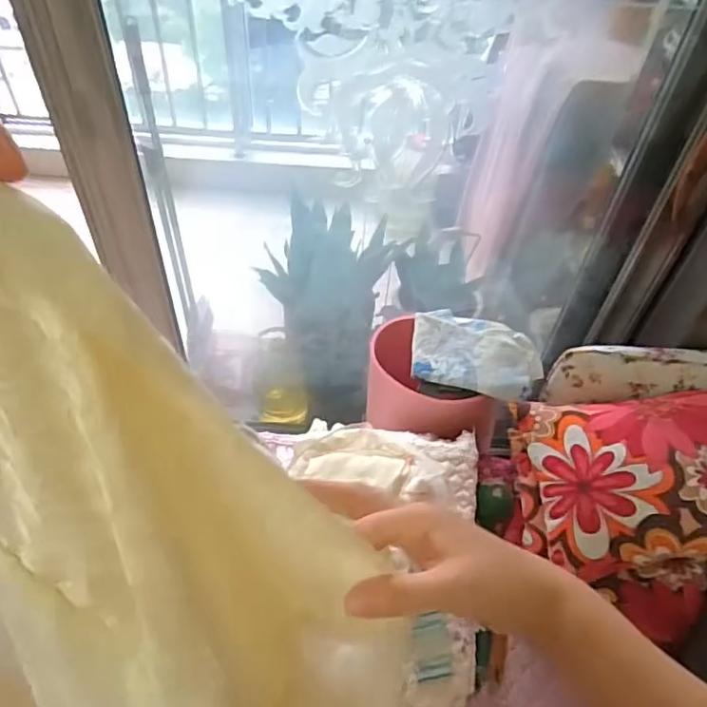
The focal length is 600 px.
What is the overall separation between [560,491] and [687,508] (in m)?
0.19

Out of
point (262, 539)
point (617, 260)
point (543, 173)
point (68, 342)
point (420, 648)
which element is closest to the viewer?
point (68, 342)

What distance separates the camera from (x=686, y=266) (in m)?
1.19

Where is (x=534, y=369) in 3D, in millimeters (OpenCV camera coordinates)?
(370, 32, 1232)

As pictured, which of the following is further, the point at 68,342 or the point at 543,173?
the point at 543,173

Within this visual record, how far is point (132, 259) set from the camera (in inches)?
44.91

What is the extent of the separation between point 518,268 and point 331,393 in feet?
2.06

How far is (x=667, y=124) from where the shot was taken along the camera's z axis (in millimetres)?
1042

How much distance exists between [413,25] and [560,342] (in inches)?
33.36

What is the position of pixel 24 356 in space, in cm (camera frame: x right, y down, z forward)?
(-8.9, 0.1, 16.2)

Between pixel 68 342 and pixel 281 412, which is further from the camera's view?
pixel 281 412

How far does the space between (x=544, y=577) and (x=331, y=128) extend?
85.2cm

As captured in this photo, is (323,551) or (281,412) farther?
(281,412)

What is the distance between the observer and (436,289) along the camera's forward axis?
1829 millimetres

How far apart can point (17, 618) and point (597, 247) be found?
1.26m

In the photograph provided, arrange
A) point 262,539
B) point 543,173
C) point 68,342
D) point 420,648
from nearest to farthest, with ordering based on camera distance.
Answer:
point 68,342
point 262,539
point 420,648
point 543,173

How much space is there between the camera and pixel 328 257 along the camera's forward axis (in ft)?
5.30

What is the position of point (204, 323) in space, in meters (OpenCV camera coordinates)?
(-0.448, -0.090, 1.815)

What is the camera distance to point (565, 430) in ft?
3.37

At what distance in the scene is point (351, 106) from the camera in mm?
988

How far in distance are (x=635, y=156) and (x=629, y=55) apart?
0.81 meters

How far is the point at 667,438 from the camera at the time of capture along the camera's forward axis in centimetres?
100.1

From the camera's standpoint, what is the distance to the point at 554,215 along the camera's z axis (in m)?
1.86
